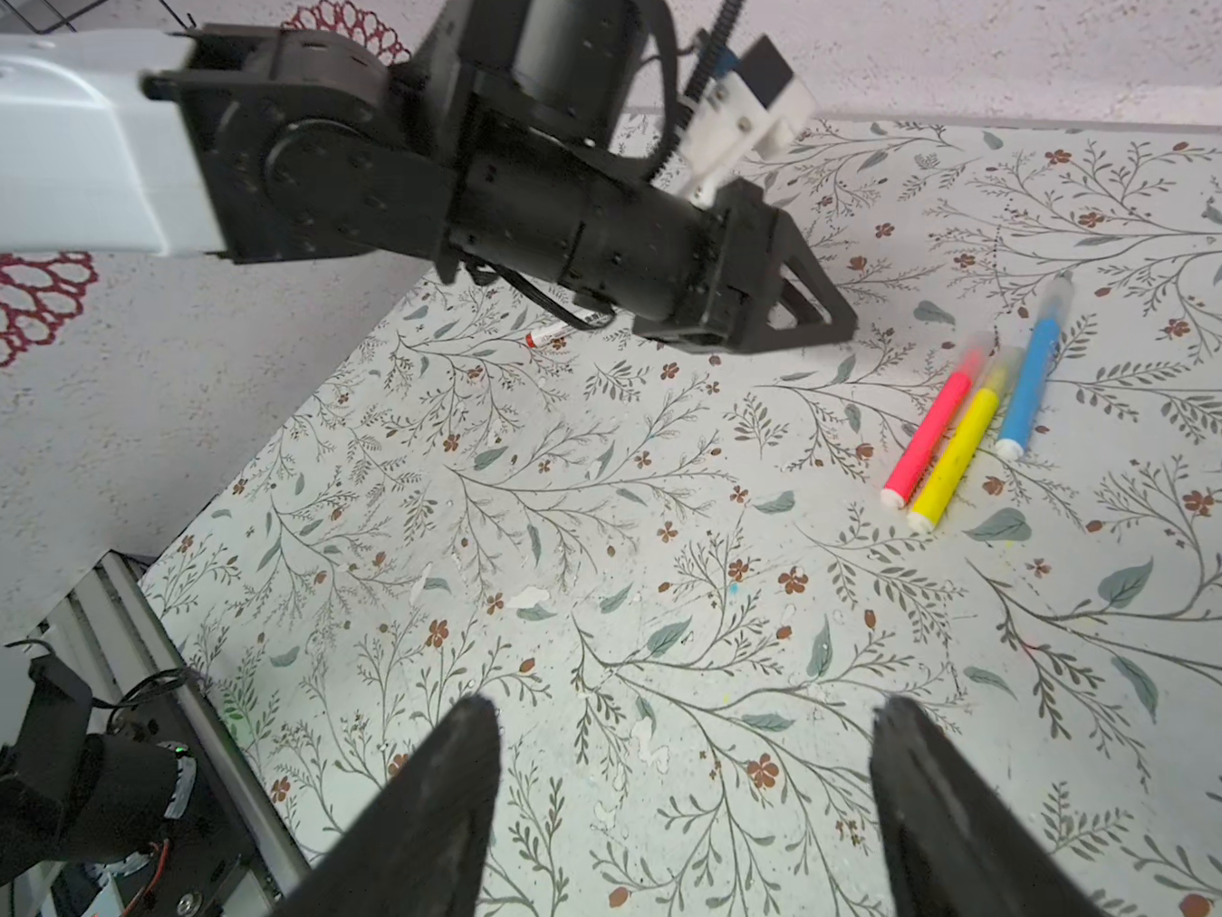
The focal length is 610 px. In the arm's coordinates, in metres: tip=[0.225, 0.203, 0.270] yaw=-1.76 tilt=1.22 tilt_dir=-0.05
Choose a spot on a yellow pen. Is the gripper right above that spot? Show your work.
Yellow pen: at (1004, 367)
Spot straight below the gripper: (879, 880)
Error right in the image ≈ 0.135 m
Error up in the image ≈ 0.249 m
Image right, in the arm's axes = (cos(yaw), sin(yaw)) = (cos(-1.76), sin(-1.76)) = (-0.188, -0.982)
Image up, in the arm's axes = (-sin(yaw), cos(yaw)) = (0.982, -0.188)
Move = error right × image right + error up × image up = 0.135 × (-0.188, -0.982) + 0.249 × (0.982, -0.188) = (0.219, -0.179) m
Target = tip + move = (0.225, 0.203) + (0.219, -0.179) = (0.444, 0.024) m
Distance to move = √(0.219² + (-0.179)²) = 0.283 m
Lined up (within 0.02 m)? 0.283 ≥ 0.02, so no
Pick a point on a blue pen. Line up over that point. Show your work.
Blue pen: at (1052, 311)
Spot straight below the gripper: (879, 880)
Error right in the image ≈ 0.175 m
Error up in the image ≈ 0.279 m
Image right, in the arm's axes = (cos(yaw), sin(yaw)) = (cos(-1.76), sin(-1.76)) = (-0.188, -0.982)
Image up, in the arm's axes = (-sin(yaw), cos(yaw)) = (0.982, -0.188)
Move = error right × image right + error up × image up = 0.175 × (-0.188, -0.982) + 0.279 × (0.982, -0.188) = (0.241, -0.224) m
Target = tip + move = (0.225, 0.203) + (0.241, -0.224) = (0.466, -0.021) m
Distance to move = √(0.241² + (-0.224)²) = 0.329 m
Lined up to begin with (within 0.02 m)? 0.329 ≥ 0.02, so no
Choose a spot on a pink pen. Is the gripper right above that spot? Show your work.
Pink pen: at (956, 390)
Spot straight below the gripper: (879, 880)
Error right in the image ≈ 0.100 m
Error up in the image ≈ 0.234 m
Image right, in the arm's axes = (cos(yaw), sin(yaw)) = (cos(-1.76), sin(-1.76)) = (-0.188, -0.982)
Image up, in the arm's axes = (-sin(yaw), cos(yaw)) = (0.982, -0.188)
Move = error right × image right + error up × image up = 0.100 × (-0.188, -0.982) + 0.234 × (0.982, -0.188) = (0.211, -0.142) m
Target = tip + move = (0.225, 0.203) + (0.211, -0.142) = (0.436, 0.061) m
Distance to move = √(0.211² + (-0.142)²) = 0.254 m
Lined up (within 0.02 m)? 0.254 ≥ 0.02, so no
